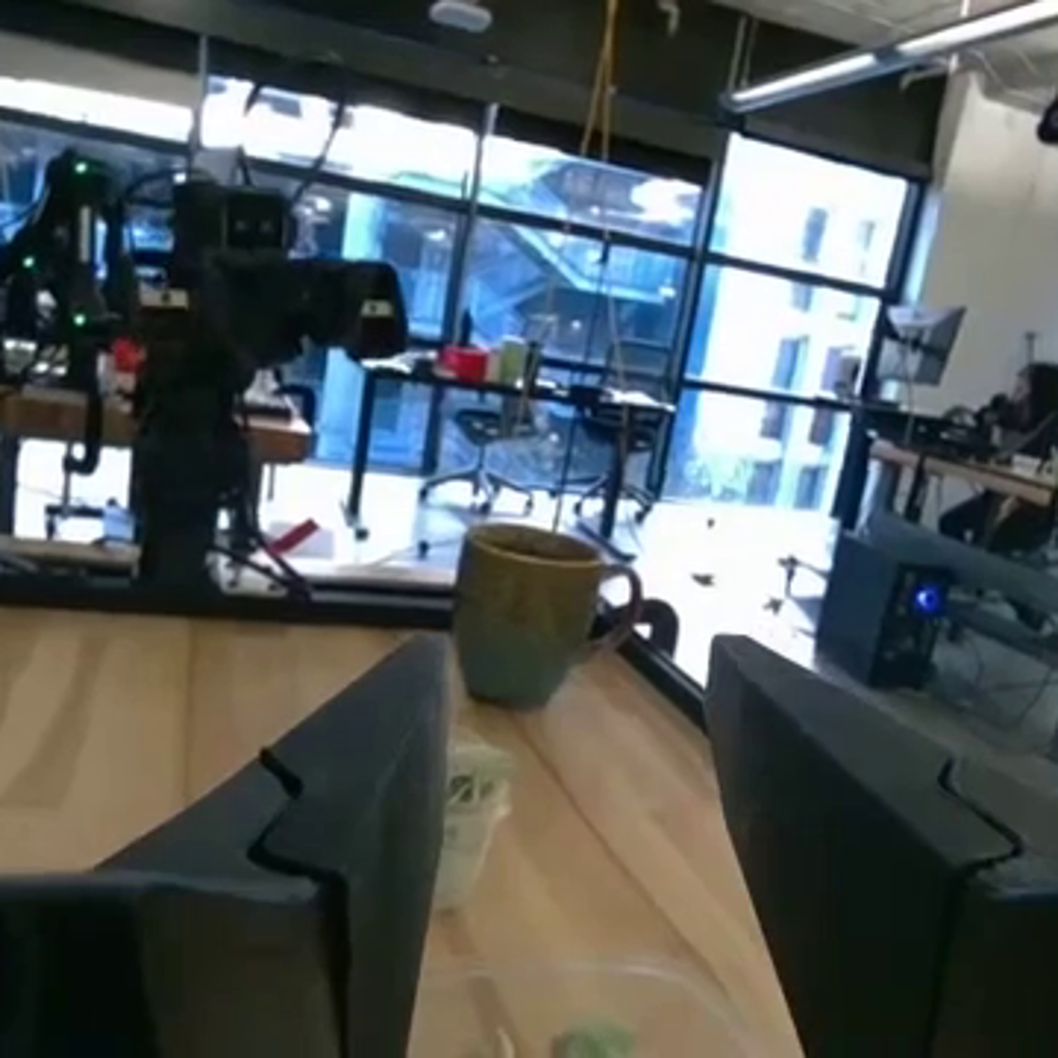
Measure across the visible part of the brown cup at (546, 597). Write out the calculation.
Actual span ≈ 12.6 cm
Edge pixels: (519, 706), (562, 535)
Span in the image = sqrt((562 - 519)^2 + (706 - 535)^2) = 176 px
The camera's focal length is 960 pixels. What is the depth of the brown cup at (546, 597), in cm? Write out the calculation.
Distance from the camera = focal length * actual span / span in the image = 960 * 12.6 / 176 = 68.7 cm
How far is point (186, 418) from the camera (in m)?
0.70
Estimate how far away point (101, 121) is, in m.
4.11
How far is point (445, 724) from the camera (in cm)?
9.7
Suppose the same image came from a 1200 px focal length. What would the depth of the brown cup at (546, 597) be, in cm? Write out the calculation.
Distance from the camera = focal length * actual span / span in the image = 1200 * 12.6 / 176 = 85.9 cm
